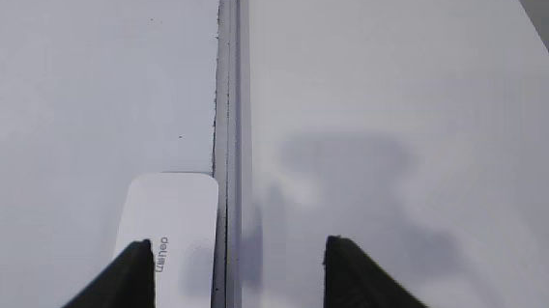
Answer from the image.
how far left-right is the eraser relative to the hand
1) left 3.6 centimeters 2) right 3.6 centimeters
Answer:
1)
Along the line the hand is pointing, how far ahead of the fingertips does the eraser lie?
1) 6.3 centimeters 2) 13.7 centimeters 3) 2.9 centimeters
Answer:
2)
